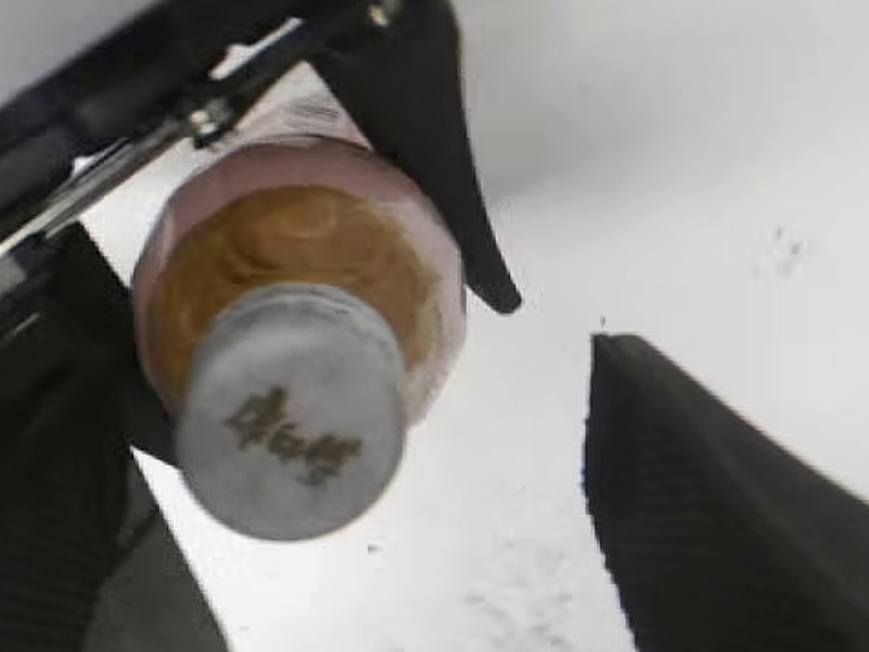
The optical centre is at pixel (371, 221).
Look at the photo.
In the camera's frame, with x right, y up, z backward, what is the (x, y, z) position of the bottle in cm?
-1.0, -0.9, -12.1
